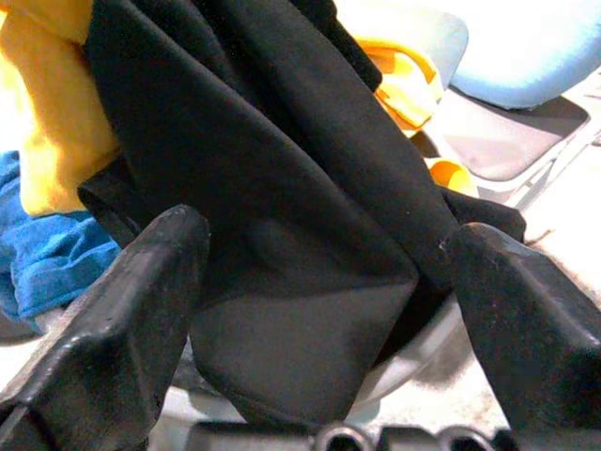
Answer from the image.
please estimate depth for the spot at column 307, row 127 Answer: 16.3 centimeters
Need to know how much deeper the spot at column 545, row 132 is than the spot at column 570, row 330. Answer: 59.0 centimeters
i need the depth for the spot at column 385, row 184 Answer: 16.7 centimeters
Is the spot at column 254, row 201 out past 8.8 centimeters from the camera? Yes or no? Answer: yes
Where along the depth axis is the spot at column 355, row 97, counting from the camera? Answer: 17.6 centimeters
How far from the camera would you say the spot at column 51, row 63 is? Answer: 16.8 centimeters
